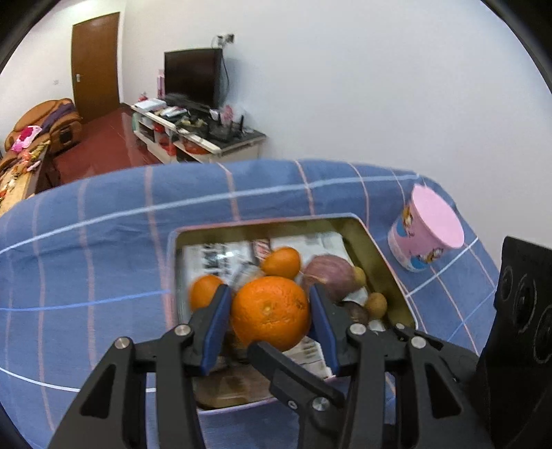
Prompt: Work out which of pixel [377, 286] and pixel [266, 153] is closer to the camera.
Response: Pixel [377, 286]

Prompt: Is it the case that pixel [98, 290] lies farther from the camera than pixel [247, 308]?
Response: Yes

Prompt: If I'm looking through this camera, how far away is pixel [244, 191], in mm?
Response: Around 220 millimeters

Prompt: Please report the distance between the lens and pixel [378, 279]. [mm]
Response: Around 203 millimeters

Prompt: If you stretched a string from pixel [320, 258] straight to pixel [266, 153], how long would it be, in mm?
Response: Around 1245 millimeters

Prompt: What's the camera depth reading for pixel [320, 258], in mm?
Response: Around 184 millimeters

